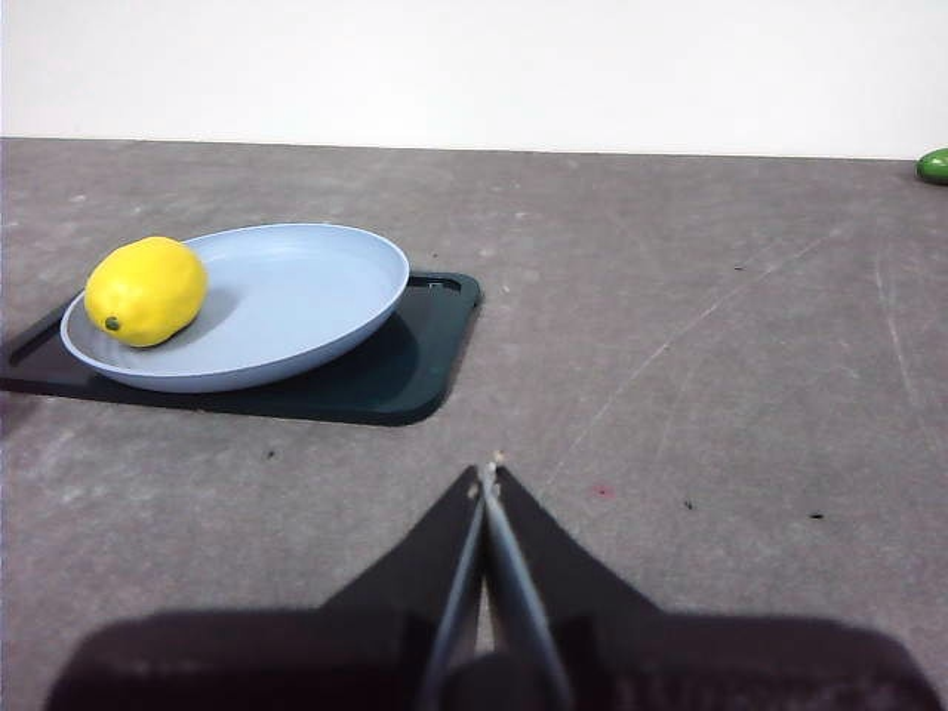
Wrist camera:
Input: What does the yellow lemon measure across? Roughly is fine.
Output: 68 mm
